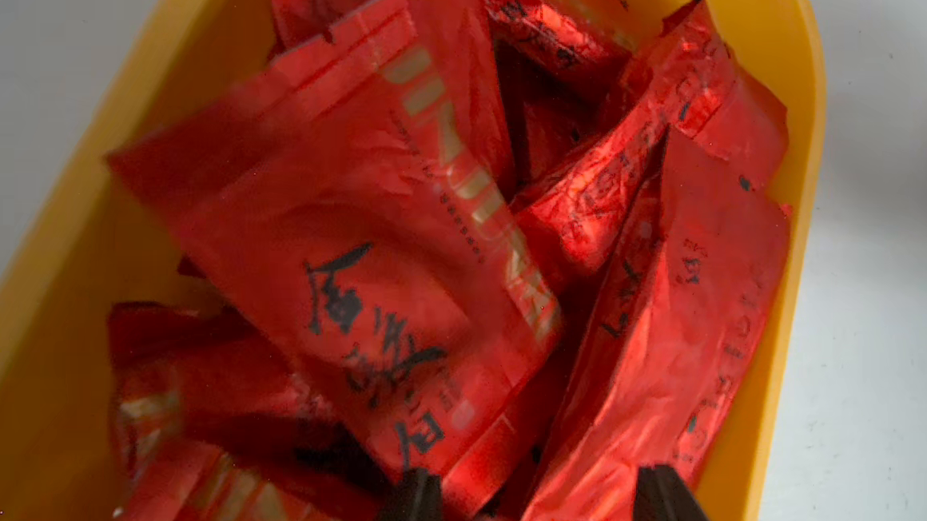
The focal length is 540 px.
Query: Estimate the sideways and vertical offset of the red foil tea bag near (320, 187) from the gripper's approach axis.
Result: 4.0 centimetres left and 4.3 centimetres up
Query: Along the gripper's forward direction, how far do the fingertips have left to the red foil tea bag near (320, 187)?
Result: roughly 2.4 centimetres
